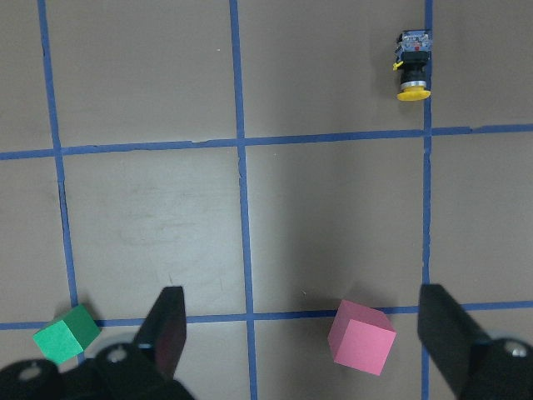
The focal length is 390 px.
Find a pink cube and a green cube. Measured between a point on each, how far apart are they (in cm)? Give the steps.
Pink cube: at (361, 335), depth ≈ 46.8 cm
Green cube: at (65, 337), depth ≈ 49.1 cm
Offset in the image plane ≈ 36.9 cm
Depth offset = 49.1 − 46.8 = 2.3 cm
Distance = √(offset in the image plane² + depth offset²) = √(36.9² + 2.3²) = 37.0 cm
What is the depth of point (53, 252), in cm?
51.9
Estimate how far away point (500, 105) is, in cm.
49.3
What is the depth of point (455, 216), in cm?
51.1
